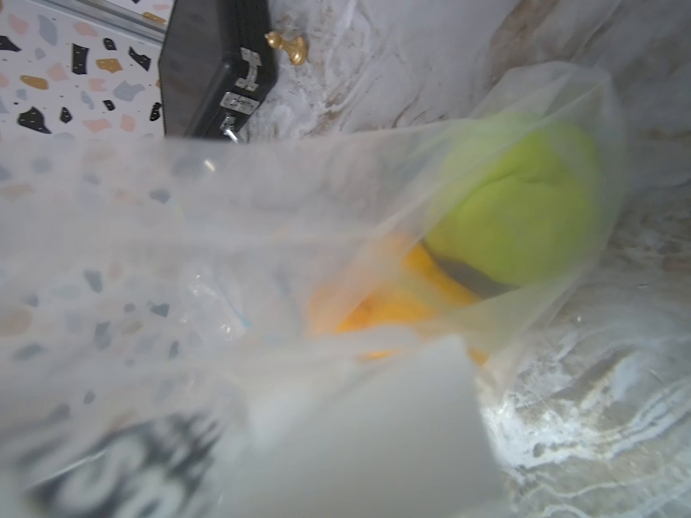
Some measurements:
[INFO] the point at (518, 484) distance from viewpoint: 6.9 inches
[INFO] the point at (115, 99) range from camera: 22.8 inches
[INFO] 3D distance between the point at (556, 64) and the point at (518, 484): 8.7 inches
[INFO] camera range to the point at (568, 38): 5.8 inches
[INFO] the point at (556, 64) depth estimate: 5.9 inches
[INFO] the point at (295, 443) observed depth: 3.4 inches
